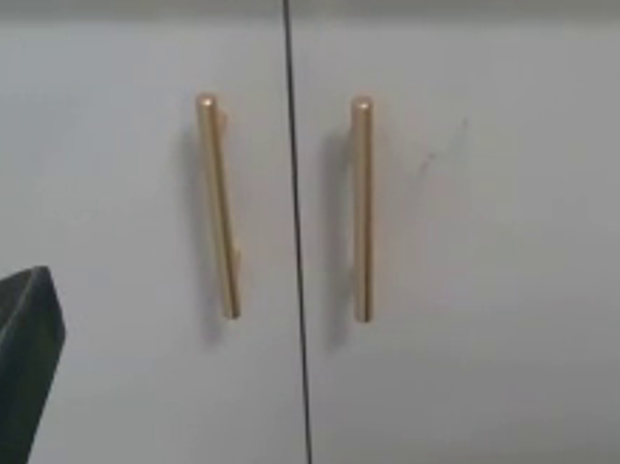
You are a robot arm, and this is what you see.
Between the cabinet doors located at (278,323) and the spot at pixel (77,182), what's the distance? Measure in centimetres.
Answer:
15.5cm
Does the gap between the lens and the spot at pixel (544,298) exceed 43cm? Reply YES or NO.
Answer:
YES
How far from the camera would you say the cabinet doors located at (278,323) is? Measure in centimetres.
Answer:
59.5cm
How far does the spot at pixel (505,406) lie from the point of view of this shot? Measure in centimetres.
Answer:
63.6cm
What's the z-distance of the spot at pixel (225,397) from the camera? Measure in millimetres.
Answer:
641mm
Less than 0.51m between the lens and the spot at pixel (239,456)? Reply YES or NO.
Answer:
NO
